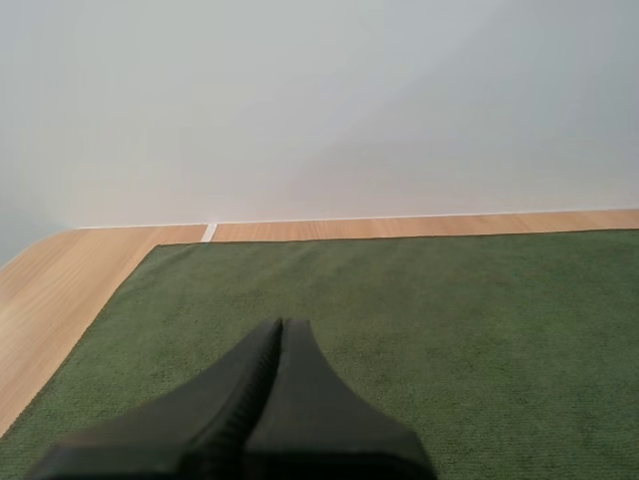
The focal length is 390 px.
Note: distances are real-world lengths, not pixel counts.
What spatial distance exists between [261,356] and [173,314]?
0.28 m

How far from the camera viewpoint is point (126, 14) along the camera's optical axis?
377 millimetres

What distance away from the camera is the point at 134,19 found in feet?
1.24

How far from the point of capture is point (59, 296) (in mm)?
383

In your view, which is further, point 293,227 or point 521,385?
point 293,227

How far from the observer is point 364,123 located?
1.423ft

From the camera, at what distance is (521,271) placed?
378 millimetres

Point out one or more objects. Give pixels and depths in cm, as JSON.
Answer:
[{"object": "towel", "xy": [420, 319], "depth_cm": 32.7}]

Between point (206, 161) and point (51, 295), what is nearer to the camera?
point (51, 295)

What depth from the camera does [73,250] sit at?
1.508 ft

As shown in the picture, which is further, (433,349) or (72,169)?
(72,169)

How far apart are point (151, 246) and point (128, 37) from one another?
0.22m

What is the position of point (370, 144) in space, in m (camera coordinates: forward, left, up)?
(0.446, -0.058, 0.110)

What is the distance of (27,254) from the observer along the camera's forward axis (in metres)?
0.46

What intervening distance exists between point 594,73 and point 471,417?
382mm

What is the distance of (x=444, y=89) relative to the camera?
413 mm

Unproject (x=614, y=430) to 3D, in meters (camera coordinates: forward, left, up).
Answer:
(0.234, -0.180, -0.116)

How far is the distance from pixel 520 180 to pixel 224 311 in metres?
0.38
